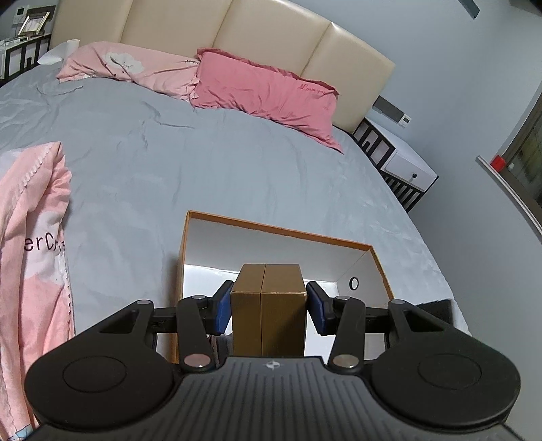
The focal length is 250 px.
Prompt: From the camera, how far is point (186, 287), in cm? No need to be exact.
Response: 35 cm

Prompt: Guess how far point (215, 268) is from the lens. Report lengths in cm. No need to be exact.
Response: 39 cm

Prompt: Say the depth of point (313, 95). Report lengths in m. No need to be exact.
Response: 1.08 m

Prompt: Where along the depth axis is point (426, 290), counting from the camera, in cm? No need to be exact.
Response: 62 cm

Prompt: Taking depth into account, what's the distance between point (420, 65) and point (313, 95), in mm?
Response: 817 mm

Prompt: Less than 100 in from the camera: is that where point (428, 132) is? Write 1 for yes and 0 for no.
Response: 1

